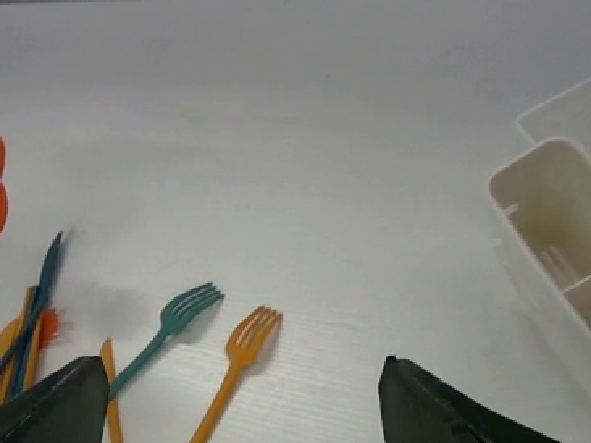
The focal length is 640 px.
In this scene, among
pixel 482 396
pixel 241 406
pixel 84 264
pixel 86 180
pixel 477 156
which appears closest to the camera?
pixel 482 396

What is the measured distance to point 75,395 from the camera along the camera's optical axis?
0.390ft

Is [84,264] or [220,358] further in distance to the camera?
[84,264]

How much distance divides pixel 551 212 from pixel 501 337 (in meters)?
0.09

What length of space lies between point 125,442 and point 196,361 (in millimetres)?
73

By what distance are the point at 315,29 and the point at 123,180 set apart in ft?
0.67

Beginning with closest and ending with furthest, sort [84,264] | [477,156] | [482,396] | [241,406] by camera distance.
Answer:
[482,396], [241,406], [477,156], [84,264]

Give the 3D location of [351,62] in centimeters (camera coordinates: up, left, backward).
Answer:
(12.6, -4.3, -53.0)

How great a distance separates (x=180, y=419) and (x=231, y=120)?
0.807 ft

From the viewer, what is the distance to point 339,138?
1.631 ft

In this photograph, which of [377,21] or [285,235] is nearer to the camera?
[285,235]

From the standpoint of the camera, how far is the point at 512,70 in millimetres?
490

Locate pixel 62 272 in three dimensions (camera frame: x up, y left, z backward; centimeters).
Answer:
(-4.1, 18.8, -49.7)

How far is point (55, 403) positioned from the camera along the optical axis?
108 millimetres

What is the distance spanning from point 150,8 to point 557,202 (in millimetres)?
444

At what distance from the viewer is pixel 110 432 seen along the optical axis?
0.42m

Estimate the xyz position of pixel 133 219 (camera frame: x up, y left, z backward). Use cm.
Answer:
(0.2, 13.1, -50.6)

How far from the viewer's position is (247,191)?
0.49m

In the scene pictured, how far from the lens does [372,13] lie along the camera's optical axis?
55.0 centimetres

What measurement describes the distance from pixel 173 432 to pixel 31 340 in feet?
0.46

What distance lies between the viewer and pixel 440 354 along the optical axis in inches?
15.72

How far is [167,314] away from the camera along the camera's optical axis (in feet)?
1.45

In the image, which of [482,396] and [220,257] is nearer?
[482,396]
